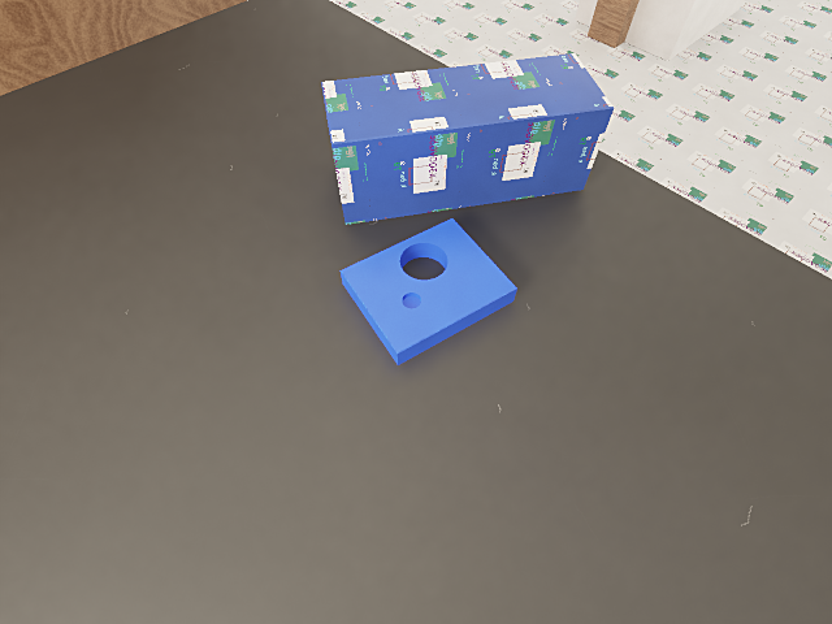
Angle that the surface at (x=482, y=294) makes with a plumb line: 90 deg
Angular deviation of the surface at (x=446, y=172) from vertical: 0 deg
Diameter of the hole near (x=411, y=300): 1.0cm
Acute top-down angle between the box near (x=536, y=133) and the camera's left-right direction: 11 deg
